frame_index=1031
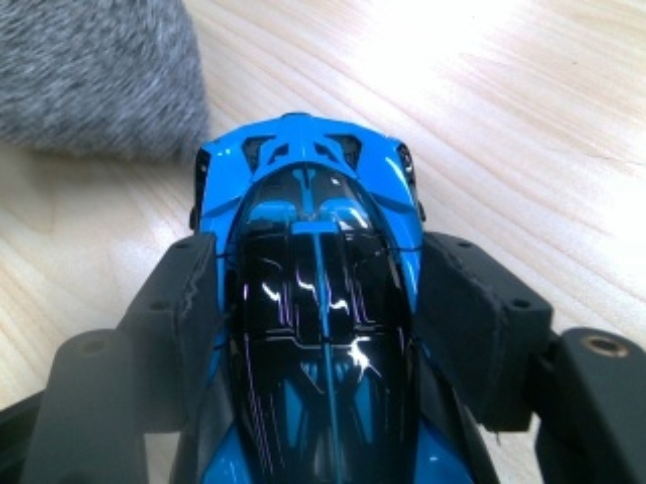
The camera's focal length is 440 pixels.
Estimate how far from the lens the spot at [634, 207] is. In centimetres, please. 16.5cm
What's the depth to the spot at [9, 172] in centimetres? 15.3cm
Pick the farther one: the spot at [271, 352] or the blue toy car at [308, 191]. The blue toy car at [308, 191]
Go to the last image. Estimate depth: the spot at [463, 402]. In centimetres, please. 7.8cm
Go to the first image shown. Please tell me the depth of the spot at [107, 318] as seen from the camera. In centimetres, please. 12.7cm
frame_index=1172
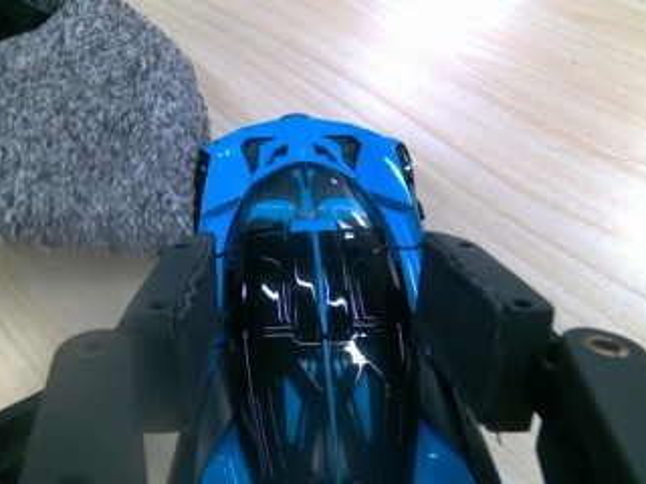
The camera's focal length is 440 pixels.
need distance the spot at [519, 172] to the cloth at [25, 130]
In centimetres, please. 16.6cm
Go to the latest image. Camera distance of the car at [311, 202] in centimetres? 12.6cm
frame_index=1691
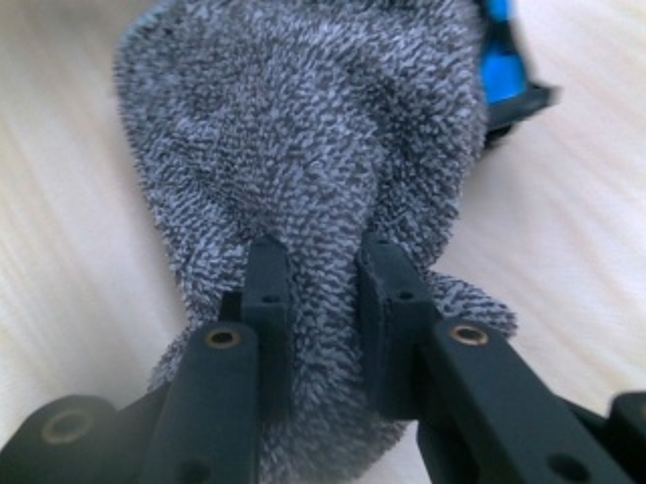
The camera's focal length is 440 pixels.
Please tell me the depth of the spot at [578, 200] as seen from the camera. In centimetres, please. 17.2cm
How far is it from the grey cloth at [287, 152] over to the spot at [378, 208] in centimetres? 2.3cm
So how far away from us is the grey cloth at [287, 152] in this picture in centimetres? 9.2cm
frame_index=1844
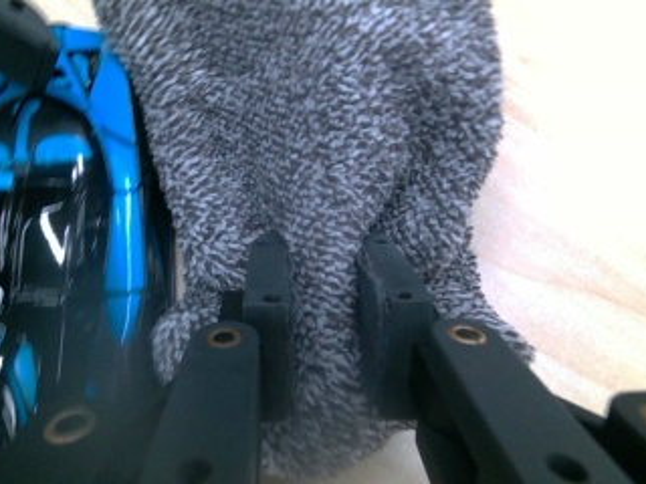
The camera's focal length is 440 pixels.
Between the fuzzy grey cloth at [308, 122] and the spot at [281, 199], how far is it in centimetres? 1.6cm
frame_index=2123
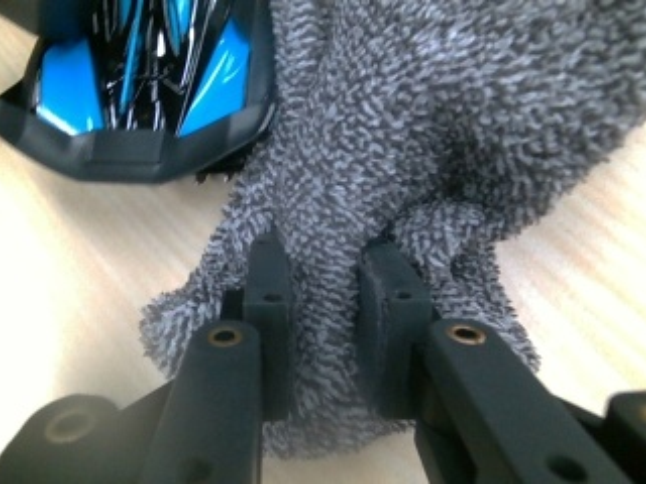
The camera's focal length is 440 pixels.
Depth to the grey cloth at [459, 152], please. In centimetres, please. 7.8cm
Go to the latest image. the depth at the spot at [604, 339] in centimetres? 11.8cm
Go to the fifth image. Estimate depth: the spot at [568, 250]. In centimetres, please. 12.3cm
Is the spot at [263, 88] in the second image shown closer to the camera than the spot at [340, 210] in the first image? No
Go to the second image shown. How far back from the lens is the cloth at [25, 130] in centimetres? 11.5cm
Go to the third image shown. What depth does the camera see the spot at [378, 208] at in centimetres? 9.7cm
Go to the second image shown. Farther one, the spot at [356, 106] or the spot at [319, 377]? The spot at [356, 106]
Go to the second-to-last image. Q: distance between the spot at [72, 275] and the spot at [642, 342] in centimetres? 14.4cm
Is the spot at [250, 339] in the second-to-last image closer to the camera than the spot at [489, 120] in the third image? Yes
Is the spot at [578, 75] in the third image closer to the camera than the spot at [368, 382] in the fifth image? No
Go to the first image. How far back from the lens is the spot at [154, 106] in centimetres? 13.7cm
